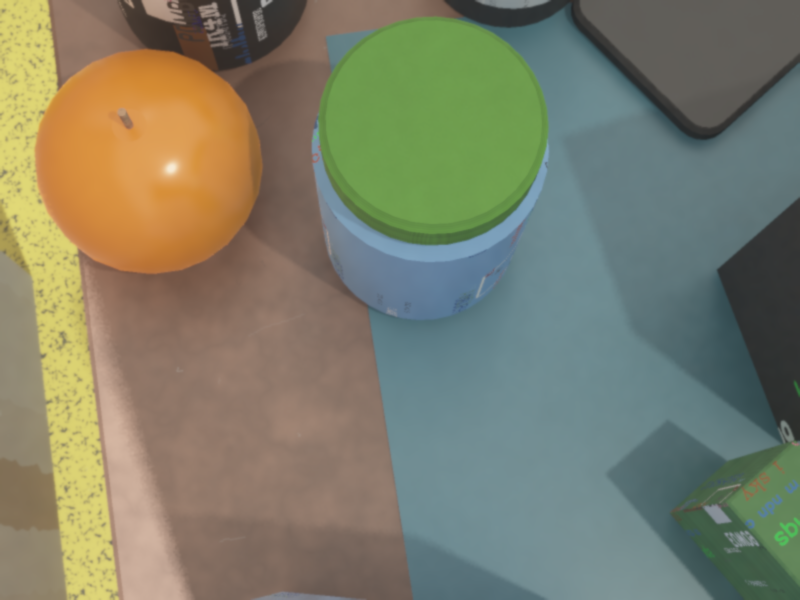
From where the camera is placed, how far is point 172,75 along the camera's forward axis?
13.66 inches

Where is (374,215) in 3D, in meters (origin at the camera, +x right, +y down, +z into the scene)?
(-0.006, -0.021, 0.295)

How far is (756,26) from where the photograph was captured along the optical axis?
16.08 inches

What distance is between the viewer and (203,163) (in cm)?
34.2

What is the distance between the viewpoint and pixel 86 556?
0.975m

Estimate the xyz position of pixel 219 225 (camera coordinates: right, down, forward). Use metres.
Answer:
(-0.054, -0.022, 0.354)

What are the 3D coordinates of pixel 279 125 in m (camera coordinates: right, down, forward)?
(-0.042, -0.060, 0.407)

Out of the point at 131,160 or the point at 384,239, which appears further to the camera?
the point at 131,160

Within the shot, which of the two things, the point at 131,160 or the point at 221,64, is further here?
the point at 221,64

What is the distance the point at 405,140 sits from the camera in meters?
0.298

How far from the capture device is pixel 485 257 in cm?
32.3

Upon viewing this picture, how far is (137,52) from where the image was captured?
1.165ft

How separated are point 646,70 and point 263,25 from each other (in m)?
0.131

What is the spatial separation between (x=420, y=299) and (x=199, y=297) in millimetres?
82

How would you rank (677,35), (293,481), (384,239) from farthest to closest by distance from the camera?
(677,35) > (293,481) > (384,239)

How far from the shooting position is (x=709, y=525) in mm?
347

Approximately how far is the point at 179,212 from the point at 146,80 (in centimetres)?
4.0

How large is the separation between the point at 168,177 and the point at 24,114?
78.3cm

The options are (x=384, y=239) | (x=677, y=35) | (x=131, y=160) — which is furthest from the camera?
(x=677, y=35)

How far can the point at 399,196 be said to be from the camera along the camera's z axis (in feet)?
0.968

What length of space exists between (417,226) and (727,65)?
0.167m

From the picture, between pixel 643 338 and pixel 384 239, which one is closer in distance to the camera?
pixel 384 239

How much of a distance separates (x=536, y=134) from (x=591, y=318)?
10.9 centimetres
